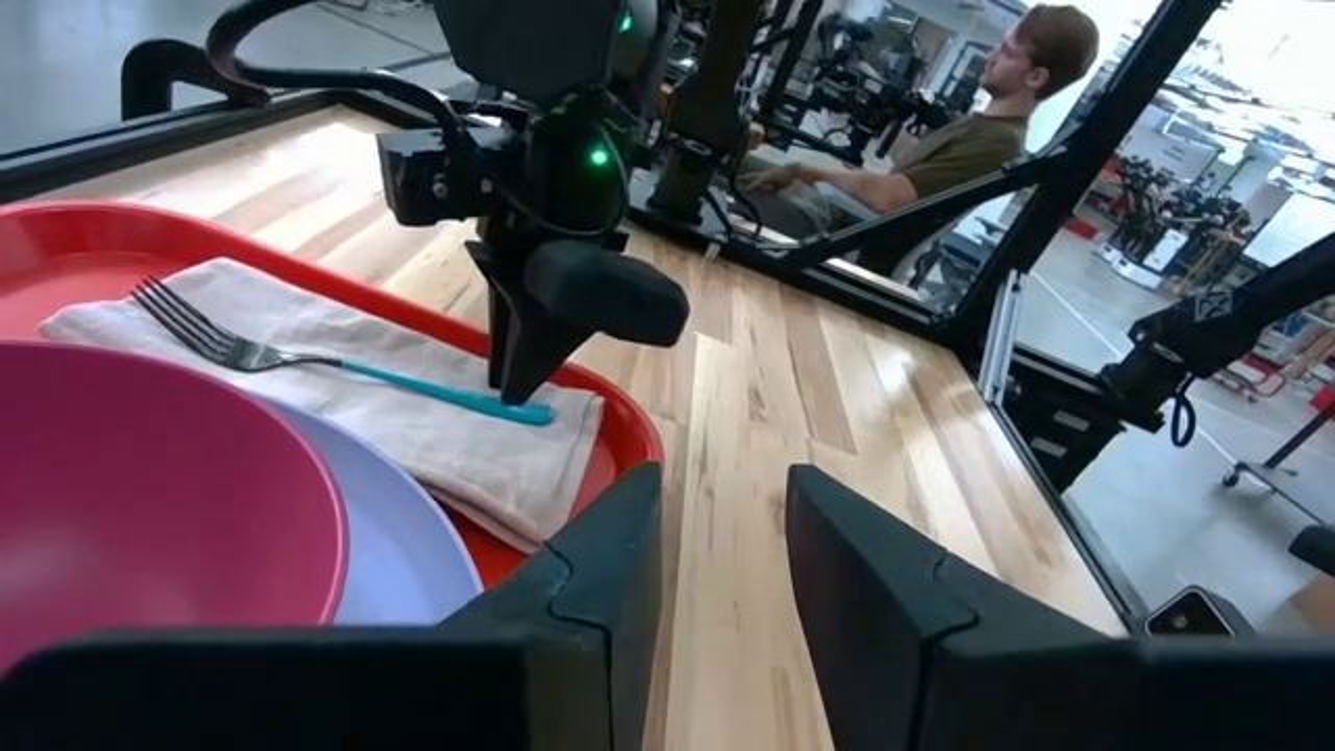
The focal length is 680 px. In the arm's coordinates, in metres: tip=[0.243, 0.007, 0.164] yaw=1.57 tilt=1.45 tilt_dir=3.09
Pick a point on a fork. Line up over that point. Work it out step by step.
Fork: pixel (230, 351)
Going straight down, the gripper lands: below the picture
Gap right in the picture ≈ -0.190 m
Gap up in the picture ≈ 0.212 m
Picture right, in the arm's axes = (cos(yaw), sin(yaw)) = (cos(1.57), sin(1.57)) = (0.001, 1.000)
Picture up, in the arm's axes = (-sin(yaw), cos(yaw)) = (-1.000, 0.001)
Move = gap right × picture right + gap up × picture up = -0.190 × (0.001, 1.000) + 0.212 × (-1.000, 0.001) = (-0.212, -0.190) m
Goal = tip + move = (0.243, 0.007) + (-0.212, -0.190) = (0.031, -0.183) m
Distance to move = √((-0.212)² + (-0.190)²) = 0.285 m
Lined up to begin with (within 0.02 m)? 0.285 ≥ 0.02, so no
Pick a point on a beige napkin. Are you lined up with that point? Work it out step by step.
Beige napkin: pixel (503, 466)
Going straight down, the gripper lands: below the picture
Gap right in the picture ≈ -0.044 m
Gap up in the picture ≈ 0.180 m
Picture right, in the arm's axes = (cos(yaw), sin(yaw)) = (cos(1.57), sin(1.57)) = (0.001, 1.000)
Picture up, in the arm's axes = (-sin(yaw), cos(yaw)) = (-1.000, 0.001)
Move = gap right × picture right + gap up × picture up = -0.044 × (0.001, 1.000) + 0.180 × (-1.000, 0.001) = (-0.180, -0.044) m
Goal = tip + move = (0.243, 0.007) + (-0.180, -0.044) = (0.063, -0.037) m
Distance to move = √((-0.180)² + (-0.044)²) = 0.185 m
Lined up (within 0.02 m)? 0.185 ≥ 0.02, so no
